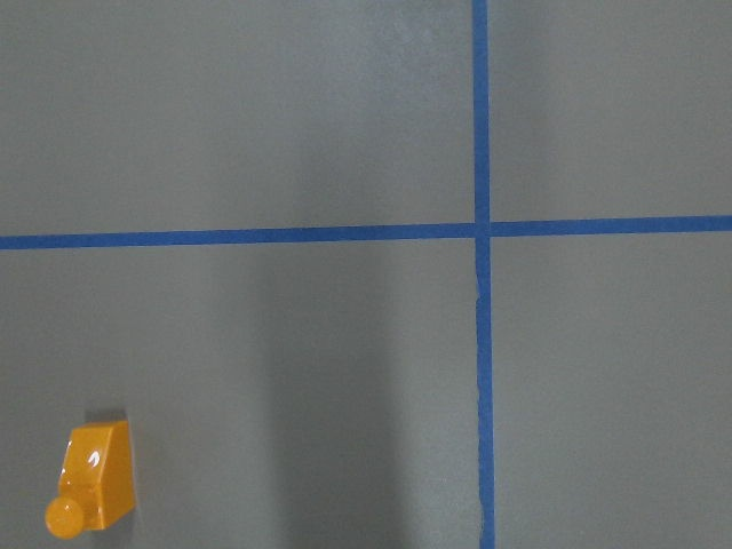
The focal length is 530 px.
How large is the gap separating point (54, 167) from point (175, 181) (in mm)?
95

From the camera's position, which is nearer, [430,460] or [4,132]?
[430,460]

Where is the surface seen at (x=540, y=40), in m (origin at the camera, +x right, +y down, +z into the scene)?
(0.115, -0.154, 0.350)

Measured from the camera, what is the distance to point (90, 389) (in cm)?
38.6

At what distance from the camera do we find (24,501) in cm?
39.2

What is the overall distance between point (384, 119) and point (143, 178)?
0.179 metres

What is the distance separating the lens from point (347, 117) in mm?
365

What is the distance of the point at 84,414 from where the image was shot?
0.387 metres

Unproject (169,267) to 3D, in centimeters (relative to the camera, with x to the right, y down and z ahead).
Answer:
(-14.2, -0.4, 38.0)

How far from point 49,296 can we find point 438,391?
292 mm

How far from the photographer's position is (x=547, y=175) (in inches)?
13.77

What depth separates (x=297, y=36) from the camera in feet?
1.209

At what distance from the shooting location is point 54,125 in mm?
389

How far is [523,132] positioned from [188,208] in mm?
238

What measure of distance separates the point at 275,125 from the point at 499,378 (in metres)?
0.232

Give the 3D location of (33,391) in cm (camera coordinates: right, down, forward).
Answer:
(-24.8, 8.8, 39.1)

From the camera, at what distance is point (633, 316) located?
1.130 ft

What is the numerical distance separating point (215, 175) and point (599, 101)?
0.870 feet

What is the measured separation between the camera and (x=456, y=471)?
0.357 metres

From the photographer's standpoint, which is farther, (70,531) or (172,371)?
(172,371)
